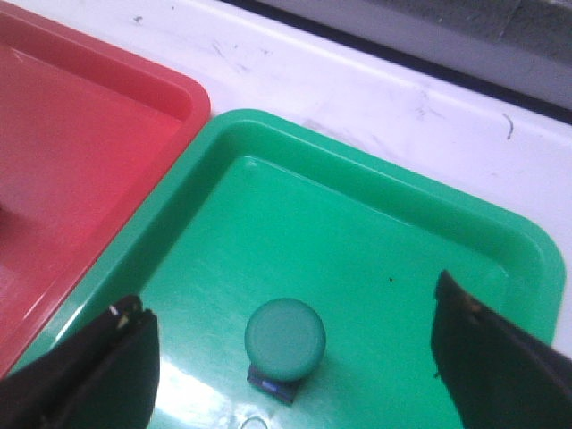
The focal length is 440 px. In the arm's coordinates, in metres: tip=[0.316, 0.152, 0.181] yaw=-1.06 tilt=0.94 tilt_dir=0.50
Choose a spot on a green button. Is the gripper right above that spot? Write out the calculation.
Green button: at (284, 335)
Spot straight below the gripper: (291, 417)
Gap right in the picture ≈ -0.003 m
Gap up in the picture ≈ 0.025 m
Picture right, in the arm's axes = (cos(yaw), sin(yaw)) = (cos(-1.06), sin(-1.06)) = (0.489, -0.872)
Picture up, in the arm's axes = (-sin(yaw), cos(yaw)) = (0.872, 0.489)
Move = gap right · picture right + gap up · picture up = -0.003 · (0.489, -0.872) + 0.025 · (0.872, 0.489) = (0.020, 0.015) m
Target = tip + move = (0.316, 0.152) + (0.020, 0.015) = (0.336, 0.167) m
Length of the move = √(0.020² + 0.015²) = 0.025 m
Lined up (within 0.02 m)? 0.025 ≥ 0.02, so no
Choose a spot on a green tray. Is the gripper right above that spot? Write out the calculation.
Green tray: at (271, 210)
Spot straight below the gripper: (291, 417)
Gap right in the picture ≈ -0.011 m
Gap up in the picture ≈ 0.137 m
Picture right, in the arm's axes = (cos(yaw), sin(yaw)) = (cos(-1.06), sin(-1.06)) = (0.489, -0.872)
Picture up, in the arm's axes = (-sin(yaw), cos(yaw)) = (0.872, 0.489)
Move = gap right · picture right + gap up · picture up = -0.011 · (0.489, -0.872) + 0.137 · (0.872, 0.489) = (0.114, 0.077) m
Target = tip + move = (0.316, 0.152) + (0.114, 0.077) = (0.430, 0.229) m
Length of the move = √(0.114² + 0.077²) = 0.138 m
Lined up (within 0.02 m)? 0.138 ≥ 0.02, so no
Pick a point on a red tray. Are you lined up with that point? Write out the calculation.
Red tray: at (98, 120)
Spot straight below the gripper: (291, 417)
Gap right in the picture ≈ -0.152 m
Gap up in the picture ≈ 0.219 m
Picture right, in the arm's axes = (cos(yaw), sin(yaw)) = (cos(-1.06), sin(-1.06)) = (0.489, -0.872)
Picture up, in the arm's axes = (-sin(yaw), cos(yaw)) = (0.872, 0.489)
Move = gap right · picture right + gap up · picture up = -0.152 · (0.489, -0.872) + 0.219 · (0.872, 0.489) = (0.117, 0.240) m
Target = tip + move = (0.316, 0.152) + (0.117, 0.240) = (0.433, 0.392) m
Length of the move = √(0.117² + 0.240²) = 0.267 m
Lined up (within 0.02 m)? 0.267 ≥ 0.02, so no
